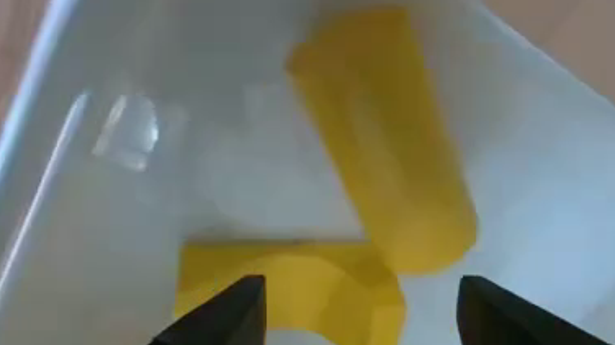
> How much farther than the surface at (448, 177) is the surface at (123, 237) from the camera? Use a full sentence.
Along the depth axis, the surface at (123, 237) lies beyond the surface at (448, 177) by 24 millimetres.
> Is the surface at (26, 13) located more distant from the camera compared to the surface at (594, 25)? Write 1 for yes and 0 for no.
0
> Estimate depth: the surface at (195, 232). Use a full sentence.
Measured from the camera, the surface at (195, 232) is 159 millimetres away.
